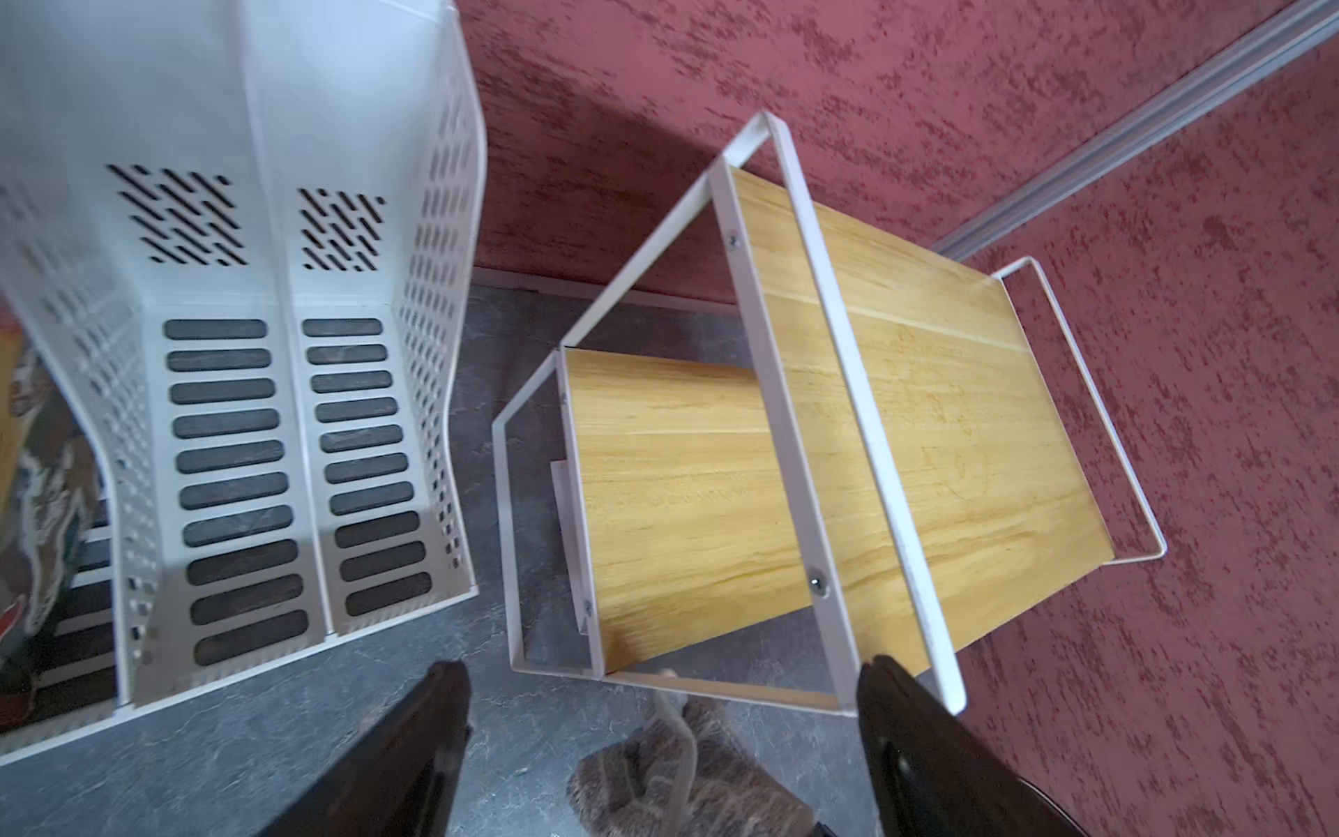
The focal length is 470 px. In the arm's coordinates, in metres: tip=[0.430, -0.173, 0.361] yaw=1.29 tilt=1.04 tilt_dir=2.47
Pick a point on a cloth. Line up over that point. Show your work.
Cloth: at (621, 782)
Spot straight below the gripper: (416, 667)
Error right in the image ≈ 0.075 m
Error up in the image ≈ -0.047 m
Image right, in the arm's axes = (cos(yaw), sin(yaw)) = (cos(1.29), sin(1.29)) = (0.277, 0.961)
Image up, in the arm's axes = (-sin(yaw), cos(yaw)) = (-0.961, 0.277)
Move = error right × image right + error up × image up = 0.075 × (0.277, 0.961) + (-0.047) × (-0.961, 0.277) = (0.066, 0.059) m
New position = tip + move = (0.430, -0.173) + (0.066, 0.059) = (0.496, -0.114) m
Distance to move = √(0.066² + 0.059²) = 0.089 m
Lined up already (within 0.02 m)? 0.089 ≥ 0.02, so no
